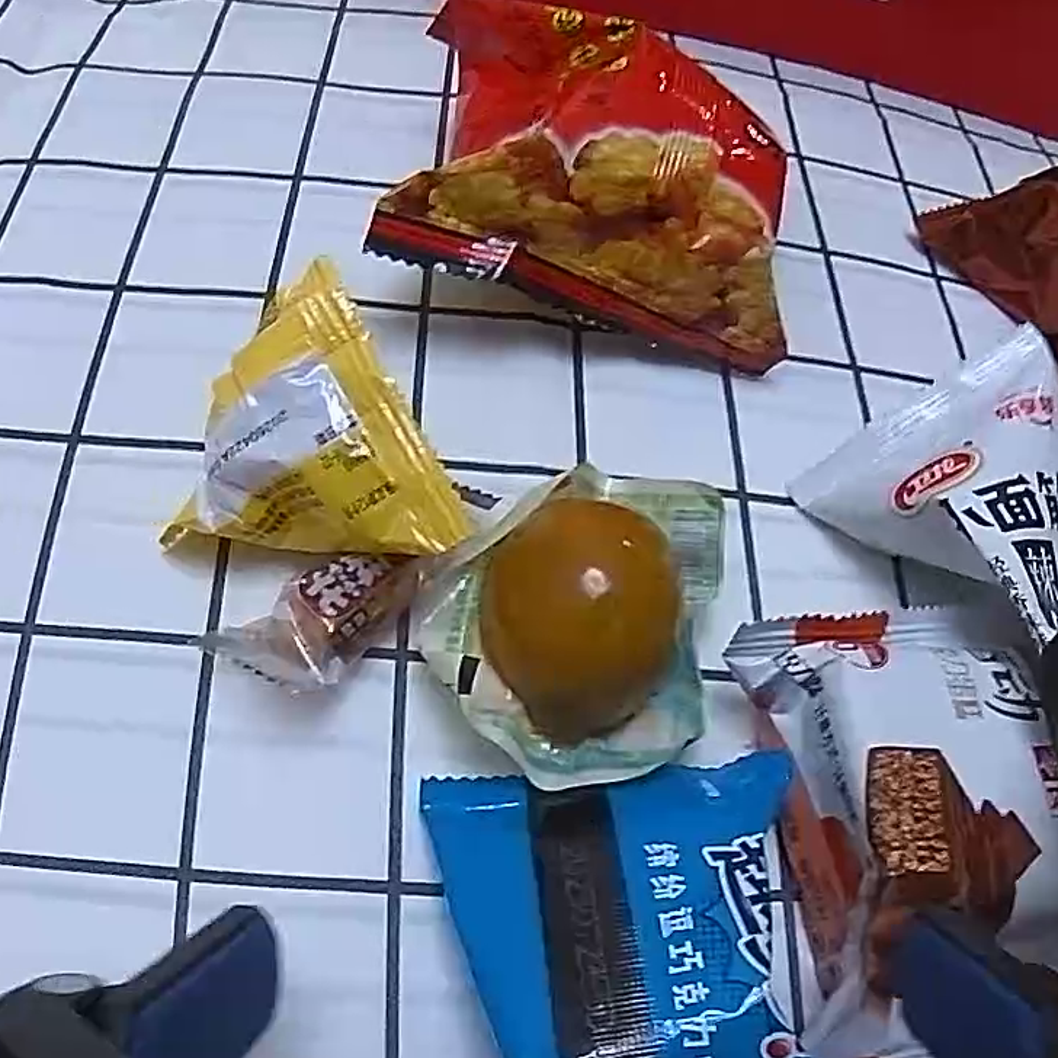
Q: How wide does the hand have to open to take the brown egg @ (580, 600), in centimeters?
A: 3.9 centimeters.
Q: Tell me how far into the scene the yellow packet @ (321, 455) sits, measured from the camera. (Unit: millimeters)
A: 188 millimeters.
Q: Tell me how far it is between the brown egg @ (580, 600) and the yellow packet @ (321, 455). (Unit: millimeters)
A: 53 millimeters.
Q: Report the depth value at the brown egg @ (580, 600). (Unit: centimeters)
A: 19.4 centimeters.
